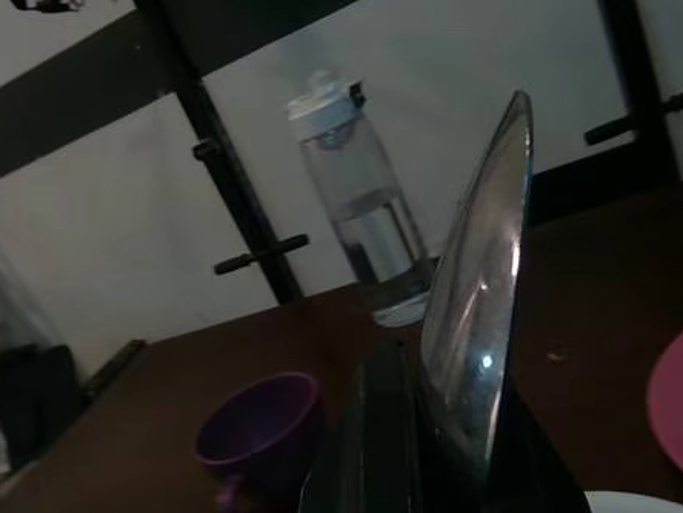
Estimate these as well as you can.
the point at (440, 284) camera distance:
8.3 centimetres
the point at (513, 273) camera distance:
7.0 centimetres
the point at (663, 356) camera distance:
35.7 centimetres
